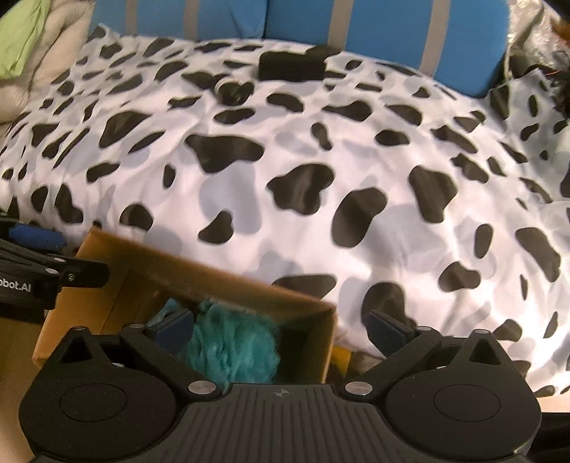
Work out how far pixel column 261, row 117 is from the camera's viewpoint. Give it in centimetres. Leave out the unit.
35.3
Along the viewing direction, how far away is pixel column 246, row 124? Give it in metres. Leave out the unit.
0.341
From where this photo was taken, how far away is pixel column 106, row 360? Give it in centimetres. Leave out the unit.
6.1
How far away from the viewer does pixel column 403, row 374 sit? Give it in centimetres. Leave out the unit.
6.2
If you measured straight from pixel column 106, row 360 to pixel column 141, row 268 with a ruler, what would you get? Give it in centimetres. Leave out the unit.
23.2
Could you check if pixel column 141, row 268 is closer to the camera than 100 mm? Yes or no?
No.
